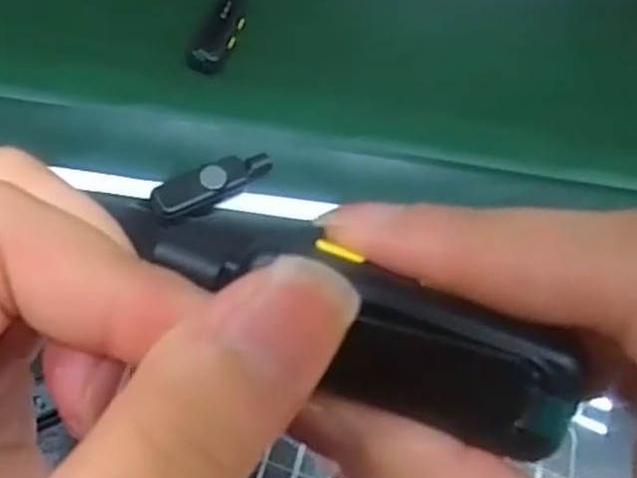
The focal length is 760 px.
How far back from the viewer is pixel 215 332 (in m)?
0.084

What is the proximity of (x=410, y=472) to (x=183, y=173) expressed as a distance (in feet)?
0.845

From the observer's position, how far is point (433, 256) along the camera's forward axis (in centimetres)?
10.0

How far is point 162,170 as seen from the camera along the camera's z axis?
34.0 centimetres

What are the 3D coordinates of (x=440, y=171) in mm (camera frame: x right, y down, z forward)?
(58, -34, 387)

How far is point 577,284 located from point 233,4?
13.28 inches

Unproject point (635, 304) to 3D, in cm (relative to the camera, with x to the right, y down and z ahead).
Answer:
(3.4, 0.7, 9.2)

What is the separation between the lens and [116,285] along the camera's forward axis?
0.291 ft

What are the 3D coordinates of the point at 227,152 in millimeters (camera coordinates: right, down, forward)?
(-43, -40, 351)

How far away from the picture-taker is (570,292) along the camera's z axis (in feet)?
0.310

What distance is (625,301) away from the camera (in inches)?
3.64

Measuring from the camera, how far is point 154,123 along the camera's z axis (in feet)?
1.168

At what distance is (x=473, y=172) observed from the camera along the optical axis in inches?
15.34

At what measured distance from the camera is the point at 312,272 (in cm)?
8.4

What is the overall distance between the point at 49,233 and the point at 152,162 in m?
0.259

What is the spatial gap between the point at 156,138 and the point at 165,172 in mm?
20

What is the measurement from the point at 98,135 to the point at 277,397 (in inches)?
11.23
